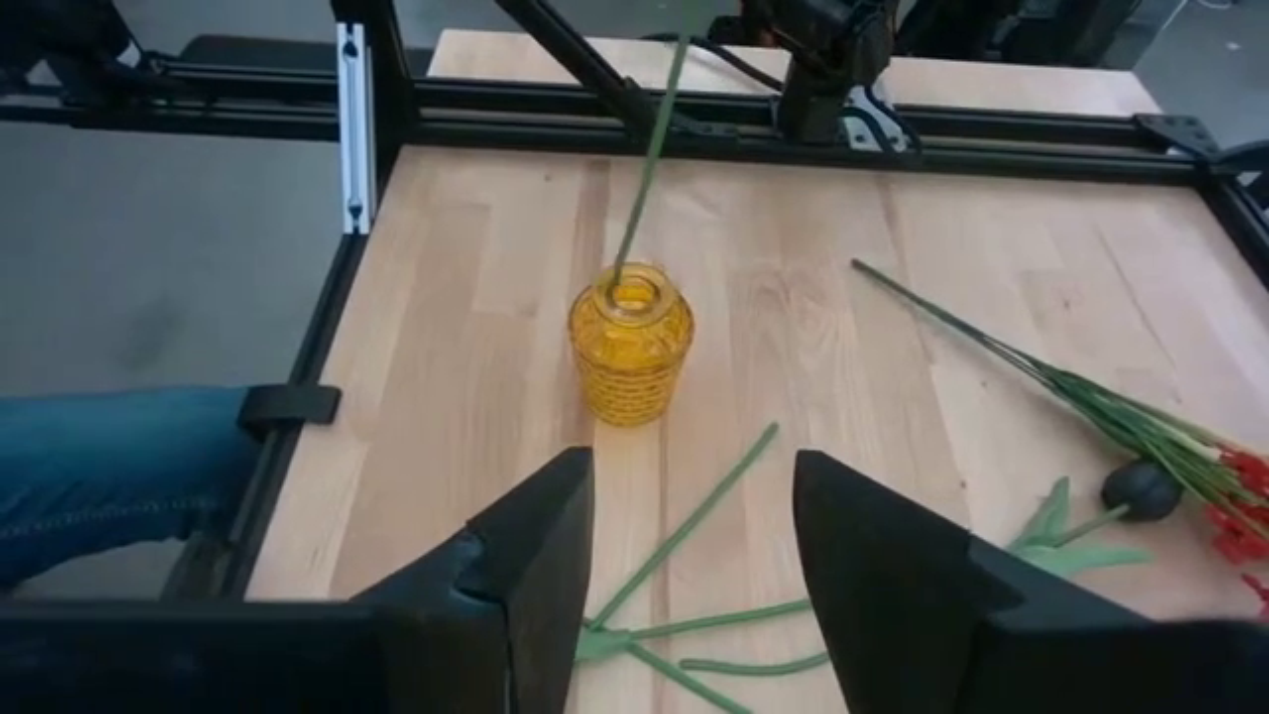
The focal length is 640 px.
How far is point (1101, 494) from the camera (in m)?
0.399
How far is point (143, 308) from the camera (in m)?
1.462
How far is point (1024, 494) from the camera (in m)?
0.402
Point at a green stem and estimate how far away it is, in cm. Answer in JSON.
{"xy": [681, 534], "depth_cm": 37.5}
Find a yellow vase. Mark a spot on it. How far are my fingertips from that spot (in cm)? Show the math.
Where the fingertips would meet: at (701, 469), depth ≈ 10.9 cm
Yellow vase: at (631, 326), depth ≈ 34.7 cm
Forward = object depth - fingertip depth = 34.7 - 10.9 = 23.8 cm
Right of the fingertips ≈ -1.5 cm
Down from the fingertips ≈ -3.7 cm
Distance = sqrt(forward^2 + right^2 + down^2) = sqrt(23.8^2 + (-1.5)^2 + (-3.7)^2) = 24.1 cm
